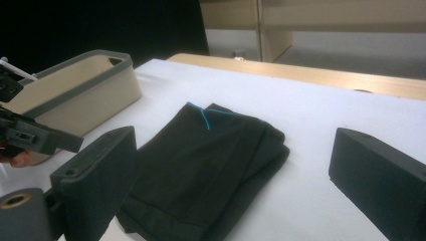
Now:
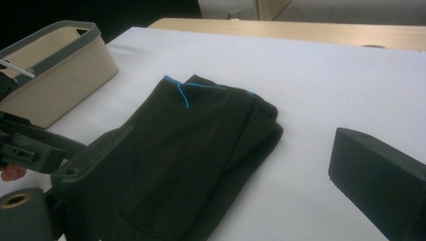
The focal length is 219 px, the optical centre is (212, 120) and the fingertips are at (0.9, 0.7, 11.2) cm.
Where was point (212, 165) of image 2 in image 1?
[232, 175]
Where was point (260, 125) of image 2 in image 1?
[271, 146]
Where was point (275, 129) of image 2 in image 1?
[283, 150]
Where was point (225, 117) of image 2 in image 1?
[242, 138]
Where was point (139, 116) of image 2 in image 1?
[164, 134]
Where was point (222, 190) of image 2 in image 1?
[240, 195]
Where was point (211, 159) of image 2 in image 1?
[231, 170]
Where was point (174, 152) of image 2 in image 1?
[199, 163]
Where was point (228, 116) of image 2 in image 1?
[245, 137]
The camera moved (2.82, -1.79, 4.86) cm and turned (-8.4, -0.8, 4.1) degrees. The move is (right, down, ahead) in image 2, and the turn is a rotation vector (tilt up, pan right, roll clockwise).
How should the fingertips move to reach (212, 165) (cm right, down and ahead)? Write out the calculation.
Same point in image 1: (232, 175)
Lens distortion: small
Without the rotation = (232, 175) rotated by (8.4, 0.8, -4.1) degrees = (237, 140)
Shift in x = 237 - 212 = 25 px
Pixels from centre = 237 - 212 = 25 px
Depth = (focal length * move right - pixels from centre * move ahead) / shift = (219 * 2.82 - 25 * 4.86) / 25 = (617.58 - 121.5) / 25 = 496.08 / 25 = 19.8 cm
Right of the camera = (x - centre x) * depth / focal length = (212 - 212) * 19.8 / 219 = 0.0 cm
Down from the camera = (y - centre y) * depth / focal length = (165 - 120) * 19.8 / 219 = 4.1 cm
Offset = (right, down, depth) - fingertips = (0.0, 4.1, 19.8) - (0.9, 0.7, 11.2) = (-0.9, 3.4, 8.6) cm
Between the fingers? no
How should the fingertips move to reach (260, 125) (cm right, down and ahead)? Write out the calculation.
Same point in image 1: (271, 146)
Lens distortion: small, but the shift is too small to rely on once the turn is undone
Depth ≈ 21.4 cm
Right of the camera = (x - centre x) * depth / focal length = (260 - 212) * 21.4 / 219 = 4.7 cm
Down from the camera = (y - centre y) * depth / focal length = (125 - 120) * 21.4 / 219 = 0.5 cm
Offset = (right, down, depth) - fingertips = (4.7, 0.5, 21.4) - (0.9, 0.7, 11.2) = (3.8, -0.2, 10.2) cm
Between the fingers? no
